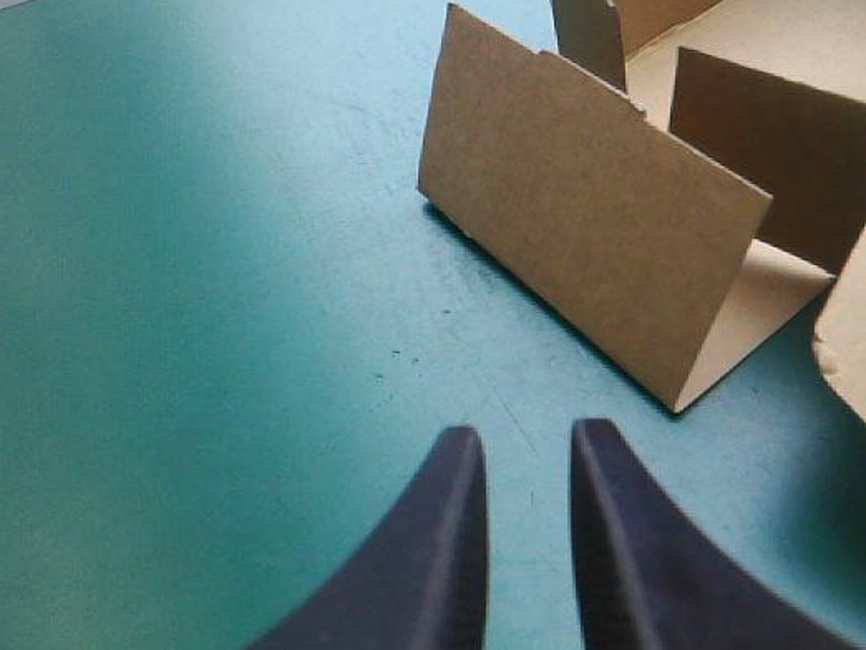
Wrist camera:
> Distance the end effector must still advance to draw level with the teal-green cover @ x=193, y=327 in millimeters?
254 mm.
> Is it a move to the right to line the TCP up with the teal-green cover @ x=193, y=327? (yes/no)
No.
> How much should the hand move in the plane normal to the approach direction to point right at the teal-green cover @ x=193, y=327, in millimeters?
Left: 152 mm / down: 92 mm.
